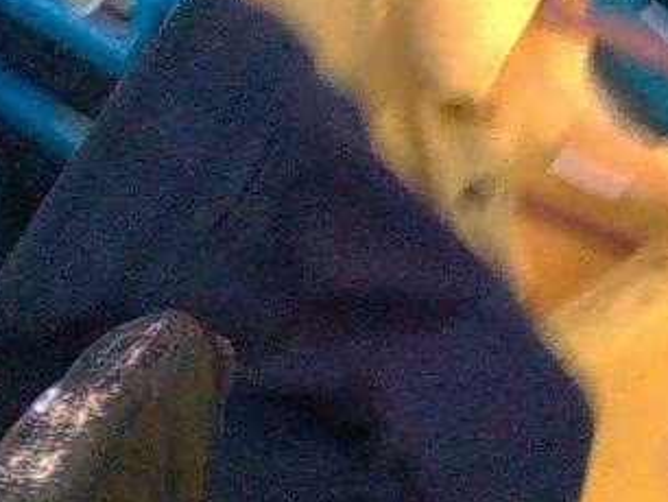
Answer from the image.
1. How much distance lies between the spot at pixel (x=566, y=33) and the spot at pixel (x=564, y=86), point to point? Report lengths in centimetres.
1.8 centimetres
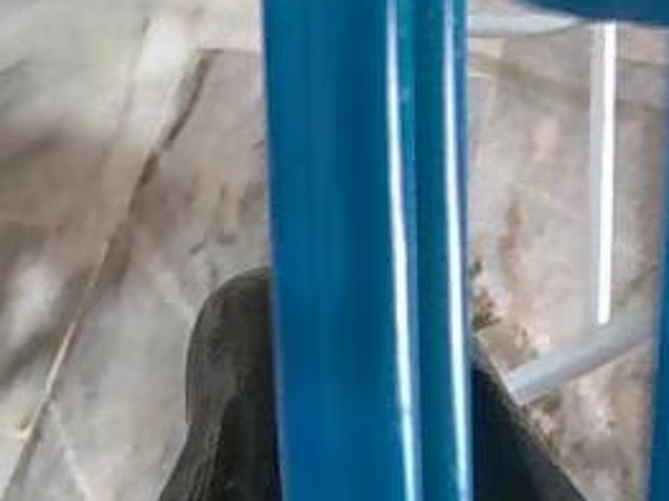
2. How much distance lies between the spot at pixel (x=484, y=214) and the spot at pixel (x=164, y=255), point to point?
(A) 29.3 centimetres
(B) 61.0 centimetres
A
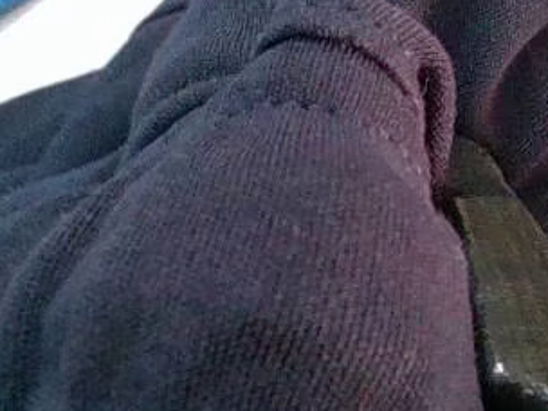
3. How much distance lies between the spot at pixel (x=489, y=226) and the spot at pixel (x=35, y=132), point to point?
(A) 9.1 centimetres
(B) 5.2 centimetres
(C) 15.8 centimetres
A
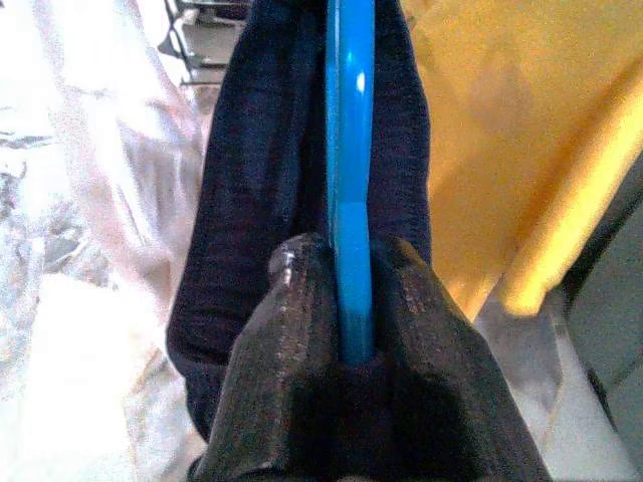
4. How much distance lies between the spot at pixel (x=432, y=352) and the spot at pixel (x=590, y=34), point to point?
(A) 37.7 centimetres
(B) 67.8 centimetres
A
